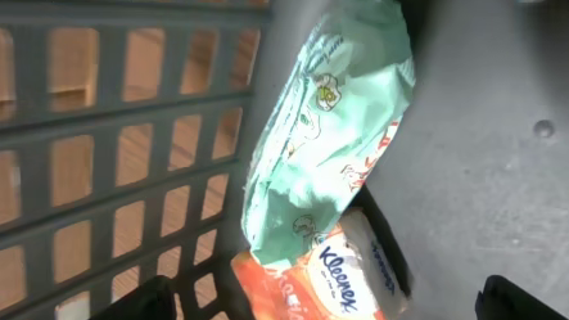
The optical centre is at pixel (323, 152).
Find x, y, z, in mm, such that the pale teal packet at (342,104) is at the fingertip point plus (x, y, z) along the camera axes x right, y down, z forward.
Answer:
(6, -48, 31)
